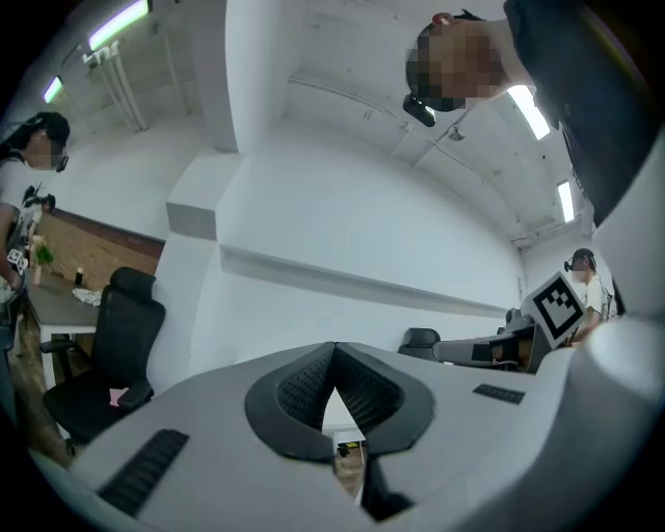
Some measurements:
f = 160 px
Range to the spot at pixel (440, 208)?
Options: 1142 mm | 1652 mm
1652 mm
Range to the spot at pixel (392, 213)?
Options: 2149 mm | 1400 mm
1400 mm
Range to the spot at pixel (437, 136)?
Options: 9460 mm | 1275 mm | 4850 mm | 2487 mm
1275 mm
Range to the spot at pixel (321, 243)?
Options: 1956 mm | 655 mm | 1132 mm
1132 mm
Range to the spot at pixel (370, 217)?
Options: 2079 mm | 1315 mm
1315 mm
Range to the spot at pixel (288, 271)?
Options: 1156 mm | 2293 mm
1156 mm
